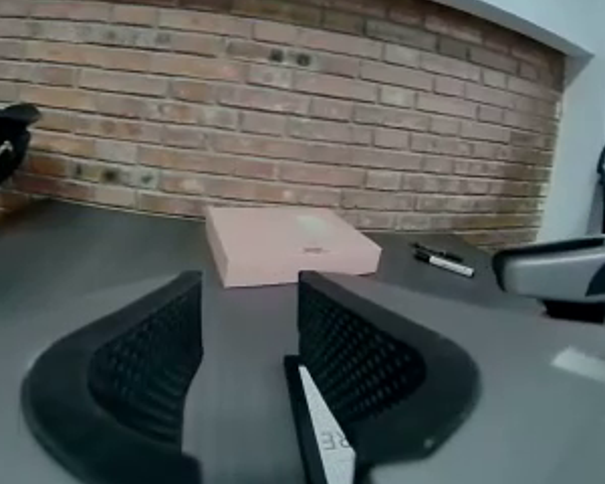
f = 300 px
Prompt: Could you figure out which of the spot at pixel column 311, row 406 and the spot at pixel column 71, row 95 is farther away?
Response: The spot at pixel column 71, row 95

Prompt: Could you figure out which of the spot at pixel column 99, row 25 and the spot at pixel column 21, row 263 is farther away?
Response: The spot at pixel column 99, row 25

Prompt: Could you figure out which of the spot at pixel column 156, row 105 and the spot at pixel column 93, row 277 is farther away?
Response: The spot at pixel column 156, row 105

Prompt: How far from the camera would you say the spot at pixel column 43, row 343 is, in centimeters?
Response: 26.4 centimetres

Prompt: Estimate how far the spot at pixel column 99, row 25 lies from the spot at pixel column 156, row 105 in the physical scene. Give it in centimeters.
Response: 25.1 centimetres

